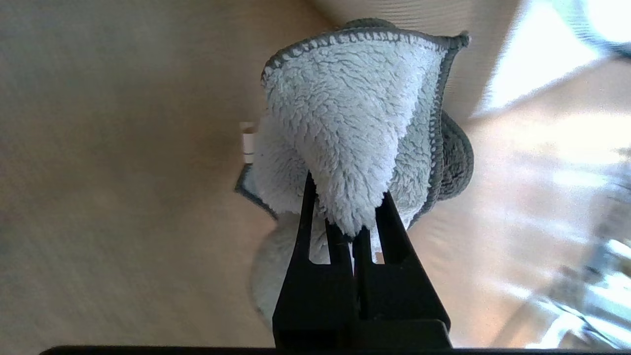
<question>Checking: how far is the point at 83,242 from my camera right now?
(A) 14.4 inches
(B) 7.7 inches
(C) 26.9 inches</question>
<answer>(B)</answer>
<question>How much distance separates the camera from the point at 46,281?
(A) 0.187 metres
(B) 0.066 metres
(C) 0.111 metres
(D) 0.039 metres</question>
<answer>(A)</answer>
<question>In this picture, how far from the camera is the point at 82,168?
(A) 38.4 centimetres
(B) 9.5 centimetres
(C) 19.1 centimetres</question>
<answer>(C)</answer>
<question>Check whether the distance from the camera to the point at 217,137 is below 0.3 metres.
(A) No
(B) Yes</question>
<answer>(B)</answer>
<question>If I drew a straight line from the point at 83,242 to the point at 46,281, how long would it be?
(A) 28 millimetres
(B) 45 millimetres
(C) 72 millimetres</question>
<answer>(A)</answer>
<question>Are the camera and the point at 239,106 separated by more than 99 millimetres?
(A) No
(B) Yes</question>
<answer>(B)</answer>
